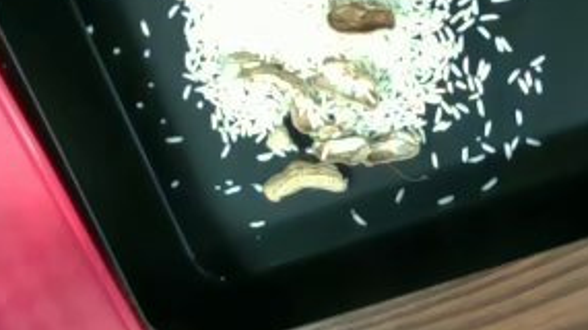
1. Work out how far the surface at <31, 314> is from the surface at <324, 277>. I need it in centimetres.
13.6 centimeters
2. Is a black tray visible? (Y/N)
Y
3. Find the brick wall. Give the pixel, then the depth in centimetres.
not in frame
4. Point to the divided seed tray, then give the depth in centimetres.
can't see any divided seed tray
